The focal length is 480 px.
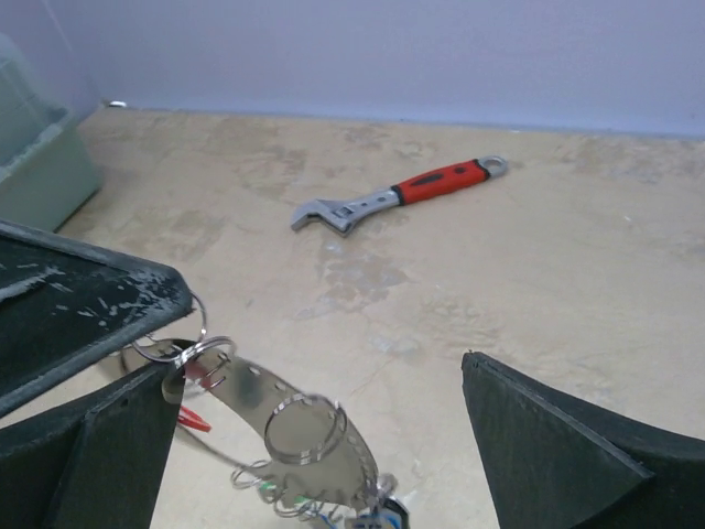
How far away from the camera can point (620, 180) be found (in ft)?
1.742

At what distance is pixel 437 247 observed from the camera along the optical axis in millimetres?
497

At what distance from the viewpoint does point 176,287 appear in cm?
12.8

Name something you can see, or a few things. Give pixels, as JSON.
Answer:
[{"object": "keyring", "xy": [252, 386]}]

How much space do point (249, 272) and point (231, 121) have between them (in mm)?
322

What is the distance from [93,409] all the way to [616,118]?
0.663 meters

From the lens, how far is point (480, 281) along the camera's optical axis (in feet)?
1.508

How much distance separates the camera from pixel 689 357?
1.264ft

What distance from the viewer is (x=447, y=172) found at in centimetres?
55.1

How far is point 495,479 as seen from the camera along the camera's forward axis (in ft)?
0.402

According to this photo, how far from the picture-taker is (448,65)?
2.021 feet

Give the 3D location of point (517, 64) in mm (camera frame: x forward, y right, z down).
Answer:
(592, 199, -243)

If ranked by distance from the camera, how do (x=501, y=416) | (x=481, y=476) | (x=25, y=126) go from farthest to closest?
(x=25, y=126), (x=481, y=476), (x=501, y=416)

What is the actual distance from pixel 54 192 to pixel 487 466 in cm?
61.7

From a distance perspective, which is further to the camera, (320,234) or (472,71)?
(472,71)

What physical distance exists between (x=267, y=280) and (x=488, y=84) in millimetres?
379

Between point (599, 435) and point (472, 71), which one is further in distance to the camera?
point (472, 71)

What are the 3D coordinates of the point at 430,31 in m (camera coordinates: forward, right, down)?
(0.592, 0.094, -0.285)
